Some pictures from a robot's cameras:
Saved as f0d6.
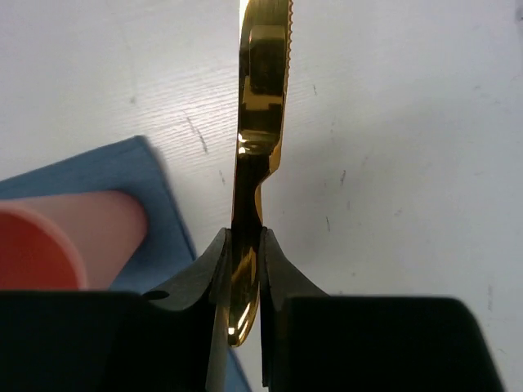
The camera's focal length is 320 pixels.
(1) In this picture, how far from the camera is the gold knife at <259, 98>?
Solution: Approximately 12.5 cm
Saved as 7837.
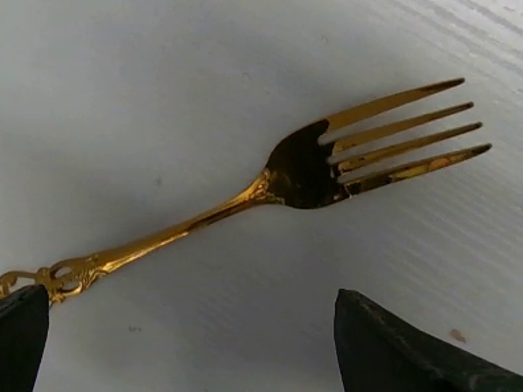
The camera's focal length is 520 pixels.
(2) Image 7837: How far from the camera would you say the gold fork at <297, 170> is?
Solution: Approximately 17.0 cm
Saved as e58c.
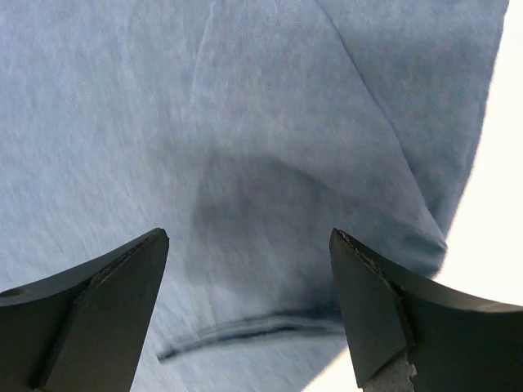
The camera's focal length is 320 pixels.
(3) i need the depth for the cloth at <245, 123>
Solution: Approximately 15.6 cm
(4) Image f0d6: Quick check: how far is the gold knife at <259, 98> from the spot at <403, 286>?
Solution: Approximately 25.0 cm
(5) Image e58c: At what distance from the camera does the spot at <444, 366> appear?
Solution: Approximately 6.0 cm
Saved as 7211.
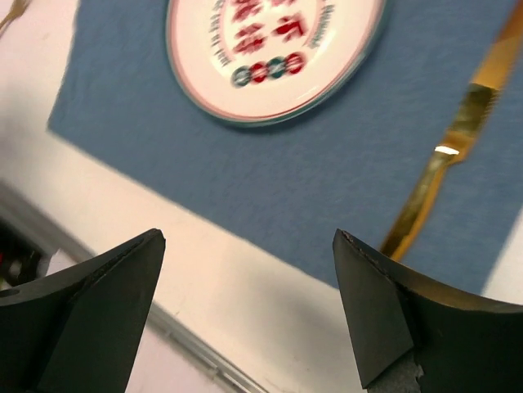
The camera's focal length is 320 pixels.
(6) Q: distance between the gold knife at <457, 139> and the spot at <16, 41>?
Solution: Approximately 54.9 cm
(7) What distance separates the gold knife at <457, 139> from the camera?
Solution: Approximately 21.9 cm
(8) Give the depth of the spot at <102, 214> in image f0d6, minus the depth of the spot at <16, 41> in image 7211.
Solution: -22.5 cm
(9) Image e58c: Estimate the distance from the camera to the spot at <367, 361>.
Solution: Approximately 9.8 cm
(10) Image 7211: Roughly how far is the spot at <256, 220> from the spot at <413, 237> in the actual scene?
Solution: Approximately 12.7 cm
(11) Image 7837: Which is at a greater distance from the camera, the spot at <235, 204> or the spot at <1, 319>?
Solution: The spot at <235, 204>
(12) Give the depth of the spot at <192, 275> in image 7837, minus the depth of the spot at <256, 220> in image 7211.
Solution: -9.2 cm
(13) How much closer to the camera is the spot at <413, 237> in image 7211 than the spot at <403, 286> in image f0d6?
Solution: 6.8 cm
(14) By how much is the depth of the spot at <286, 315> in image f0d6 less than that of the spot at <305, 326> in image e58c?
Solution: 17.2 cm
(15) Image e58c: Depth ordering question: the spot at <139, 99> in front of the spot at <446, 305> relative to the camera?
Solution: No
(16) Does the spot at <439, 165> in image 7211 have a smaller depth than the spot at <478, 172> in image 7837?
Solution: No
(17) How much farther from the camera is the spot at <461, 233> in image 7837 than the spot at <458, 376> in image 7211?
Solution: 10.7 cm
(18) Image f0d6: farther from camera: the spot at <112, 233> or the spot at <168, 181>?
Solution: The spot at <168, 181>
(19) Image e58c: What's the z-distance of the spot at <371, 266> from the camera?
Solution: Approximately 9.9 cm
